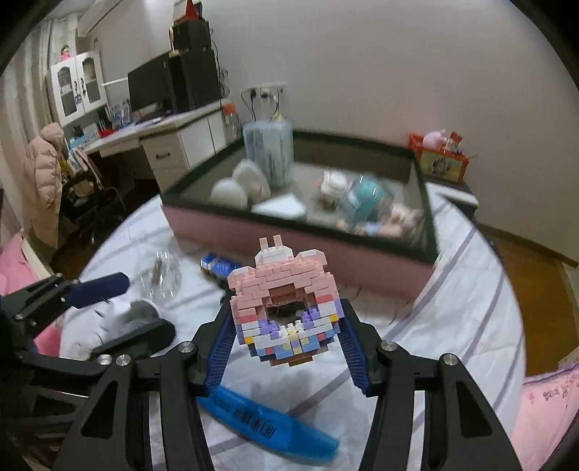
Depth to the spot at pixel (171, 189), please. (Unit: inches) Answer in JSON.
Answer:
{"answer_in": 9.3}
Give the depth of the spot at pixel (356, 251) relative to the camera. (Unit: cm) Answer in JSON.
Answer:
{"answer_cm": 16.3}
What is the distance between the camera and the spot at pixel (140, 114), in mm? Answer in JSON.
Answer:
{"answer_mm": 1321}
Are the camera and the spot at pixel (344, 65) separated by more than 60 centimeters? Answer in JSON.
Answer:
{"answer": true}
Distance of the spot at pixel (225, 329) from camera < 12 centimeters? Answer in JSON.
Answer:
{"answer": true}
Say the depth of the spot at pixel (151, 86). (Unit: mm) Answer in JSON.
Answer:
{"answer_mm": 1022}
